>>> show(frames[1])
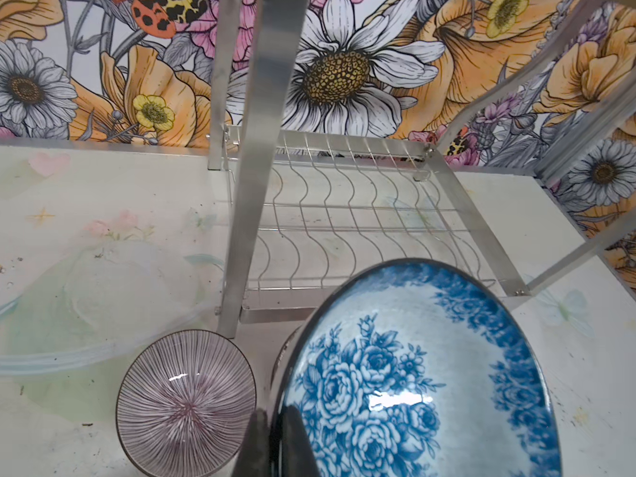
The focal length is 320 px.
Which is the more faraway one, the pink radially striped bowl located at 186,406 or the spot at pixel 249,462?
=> The pink radially striped bowl located at 186,406
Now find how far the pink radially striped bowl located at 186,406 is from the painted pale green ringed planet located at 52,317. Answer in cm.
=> 17.0 centimeters
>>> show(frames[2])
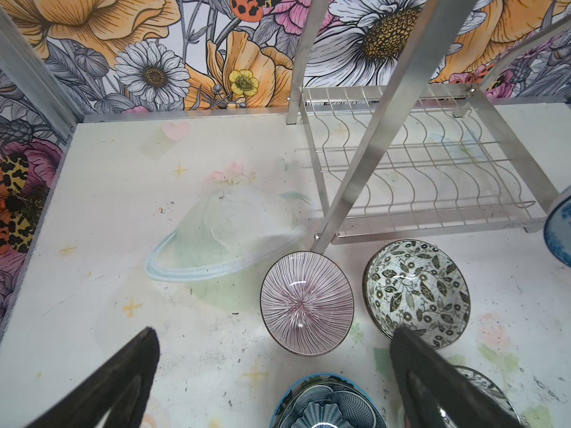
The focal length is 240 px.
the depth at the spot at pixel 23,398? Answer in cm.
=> 27.2 centimeters
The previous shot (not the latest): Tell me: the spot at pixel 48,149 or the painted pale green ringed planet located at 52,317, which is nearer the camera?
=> The painted pale green ringed planet located at 52,317
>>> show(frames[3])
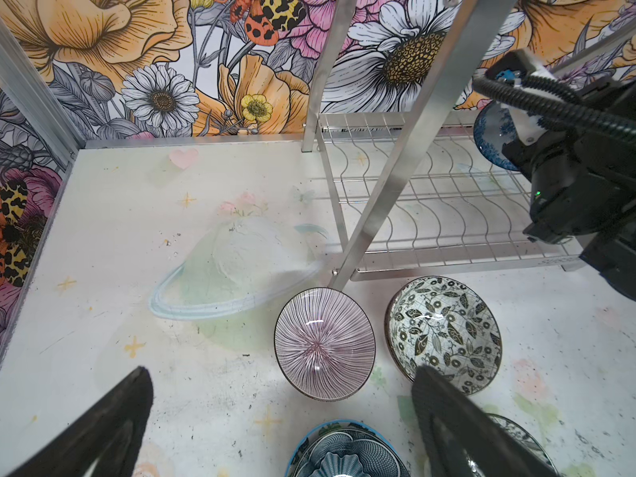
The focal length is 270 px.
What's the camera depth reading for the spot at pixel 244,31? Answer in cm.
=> 39.2 centimeters
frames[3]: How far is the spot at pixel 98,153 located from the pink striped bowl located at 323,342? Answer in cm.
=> 49.5 centimeters
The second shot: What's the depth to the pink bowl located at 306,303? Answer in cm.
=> 33.7 centimeters
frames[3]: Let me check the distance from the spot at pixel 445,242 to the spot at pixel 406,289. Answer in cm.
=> 17.2 centimeters
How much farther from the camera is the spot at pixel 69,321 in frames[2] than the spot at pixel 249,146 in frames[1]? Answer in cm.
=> 13.2 centimeters
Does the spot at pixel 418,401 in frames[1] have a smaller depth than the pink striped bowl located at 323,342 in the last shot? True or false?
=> True
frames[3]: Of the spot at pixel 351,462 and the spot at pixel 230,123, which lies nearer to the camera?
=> The spot at pixel 351,462
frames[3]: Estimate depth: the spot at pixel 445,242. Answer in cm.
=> 47.2 centimeters
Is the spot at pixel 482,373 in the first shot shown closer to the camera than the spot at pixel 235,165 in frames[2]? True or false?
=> True
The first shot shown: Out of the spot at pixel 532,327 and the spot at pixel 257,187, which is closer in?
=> The spot at pixel 257,187
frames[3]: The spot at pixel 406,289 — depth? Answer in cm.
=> 34.2 centimeters
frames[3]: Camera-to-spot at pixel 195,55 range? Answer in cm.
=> 40.3 centimeters
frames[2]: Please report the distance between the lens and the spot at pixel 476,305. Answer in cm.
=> 37.2 centimeters
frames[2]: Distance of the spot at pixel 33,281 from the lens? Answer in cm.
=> 32.5 centimeters
